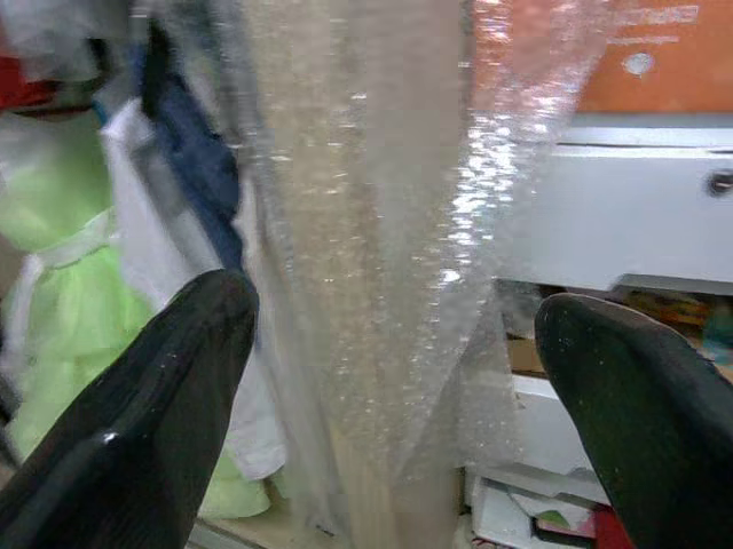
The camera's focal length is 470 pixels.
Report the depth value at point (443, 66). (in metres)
0.283m
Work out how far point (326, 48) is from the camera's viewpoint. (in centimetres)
18.5cm
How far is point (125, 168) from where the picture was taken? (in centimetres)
38.1cm
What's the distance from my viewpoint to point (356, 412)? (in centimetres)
28.4cm
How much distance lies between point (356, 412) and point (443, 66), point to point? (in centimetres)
21.8cm
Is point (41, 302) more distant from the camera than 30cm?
yes
